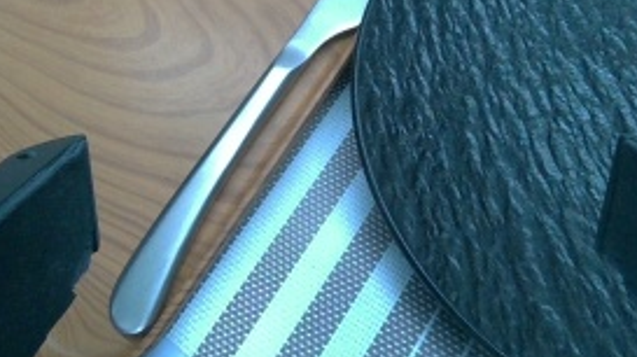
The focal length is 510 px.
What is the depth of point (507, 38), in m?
0.181
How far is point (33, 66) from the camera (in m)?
0.219
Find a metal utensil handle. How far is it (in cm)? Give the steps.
Location: (138, 292)
Endpoints: (119, 329), (282, 49)
Span in the image = √((282 − 119)² + (329 − 49)²) = 324 px
Physical span ≈ 11.5 cm
Depth = focal length × physical span ÷ span in the image = 510 × 11.5 ÷ 324 = 18.1 cm
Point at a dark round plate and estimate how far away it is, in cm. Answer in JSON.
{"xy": [577, 22], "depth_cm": 18.1}
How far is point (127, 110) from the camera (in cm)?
20.4
